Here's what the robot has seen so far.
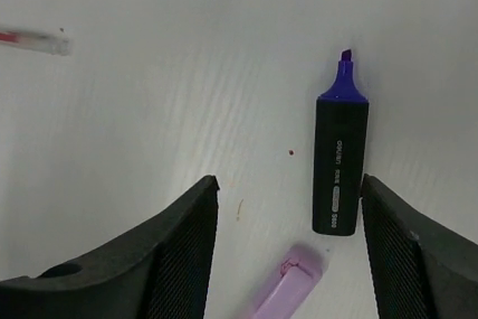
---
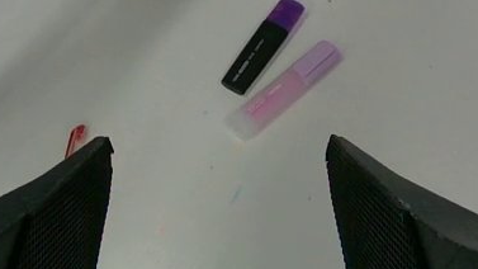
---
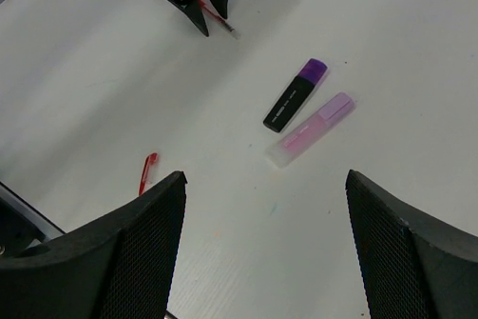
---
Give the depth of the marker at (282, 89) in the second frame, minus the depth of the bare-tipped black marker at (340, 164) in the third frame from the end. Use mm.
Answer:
189 mm
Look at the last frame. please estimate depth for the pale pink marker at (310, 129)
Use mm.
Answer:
413 mm
